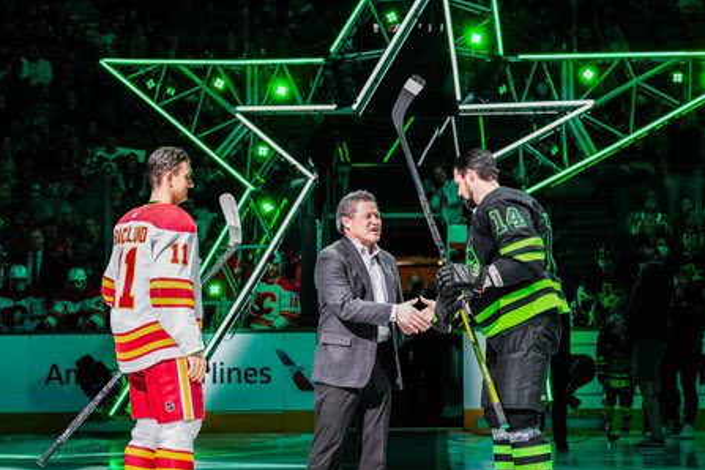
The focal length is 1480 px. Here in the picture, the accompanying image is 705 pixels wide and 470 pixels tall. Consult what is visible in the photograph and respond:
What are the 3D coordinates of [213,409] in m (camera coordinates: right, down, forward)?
(-1.64, 2.06, 17.49)

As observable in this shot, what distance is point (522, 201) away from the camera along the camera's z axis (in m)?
8.61

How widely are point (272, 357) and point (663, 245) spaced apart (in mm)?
4845

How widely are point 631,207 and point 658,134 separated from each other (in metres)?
1.73

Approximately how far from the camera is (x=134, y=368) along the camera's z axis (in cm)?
818

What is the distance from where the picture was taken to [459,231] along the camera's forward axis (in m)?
16.7

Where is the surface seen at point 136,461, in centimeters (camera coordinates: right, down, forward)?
(-120, 126, 824)

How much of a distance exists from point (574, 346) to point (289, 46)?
690cm

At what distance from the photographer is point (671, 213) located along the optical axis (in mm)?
18905

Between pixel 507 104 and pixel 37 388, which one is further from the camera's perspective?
pixel 37 388

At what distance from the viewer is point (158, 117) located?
72.8ft

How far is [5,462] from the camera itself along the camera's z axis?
1399 cm

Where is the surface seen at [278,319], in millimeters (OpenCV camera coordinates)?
(-893, 1016, 17814)

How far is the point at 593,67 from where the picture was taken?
1570 cm

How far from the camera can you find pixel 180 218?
826 centimetres

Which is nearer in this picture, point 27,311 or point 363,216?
point 363,216

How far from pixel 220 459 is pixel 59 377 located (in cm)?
410

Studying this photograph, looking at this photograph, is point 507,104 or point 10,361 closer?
point 507,104

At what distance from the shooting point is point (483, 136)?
16.4 meters

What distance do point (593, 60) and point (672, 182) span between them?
13.8ft

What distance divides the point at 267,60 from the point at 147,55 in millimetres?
8286

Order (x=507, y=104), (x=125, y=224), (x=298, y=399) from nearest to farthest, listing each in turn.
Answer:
(x=125, y=224) → (x=507, y=104) → (x=298, y=399)

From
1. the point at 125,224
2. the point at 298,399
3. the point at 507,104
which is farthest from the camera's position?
the point at 298,399
